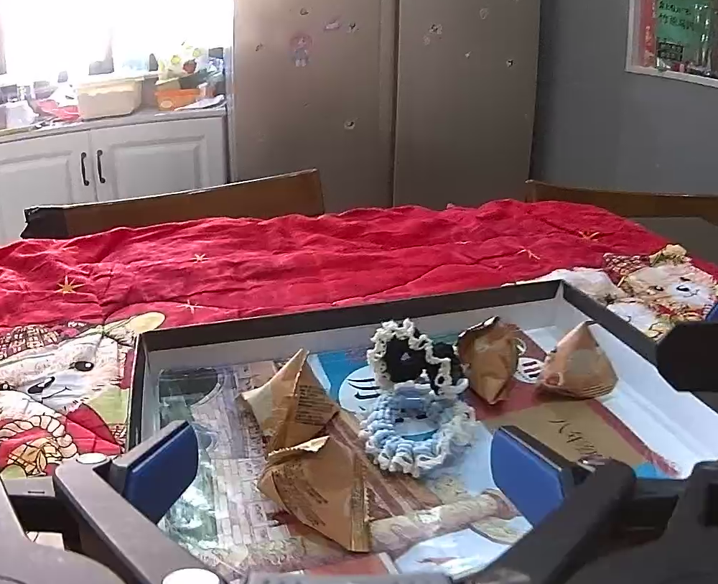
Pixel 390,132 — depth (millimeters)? Somewhere near 1452 millimeters.
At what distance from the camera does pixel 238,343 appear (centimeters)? Roughly 33.4 centimeters from the viewpoint.
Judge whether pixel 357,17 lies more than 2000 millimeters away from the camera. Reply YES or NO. NO
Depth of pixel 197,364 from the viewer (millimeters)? 328 millimeters from the camera.
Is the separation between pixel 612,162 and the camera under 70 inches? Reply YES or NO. YES
